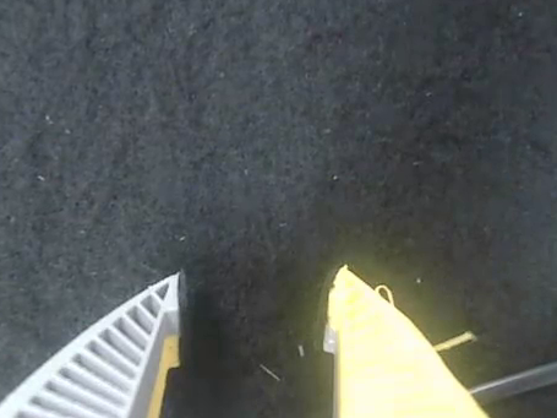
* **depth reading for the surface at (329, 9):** 13cm
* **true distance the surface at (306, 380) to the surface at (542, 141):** 8cm
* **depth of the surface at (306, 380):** 13cm
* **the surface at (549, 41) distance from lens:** 14cm
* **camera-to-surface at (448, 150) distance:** 14cm
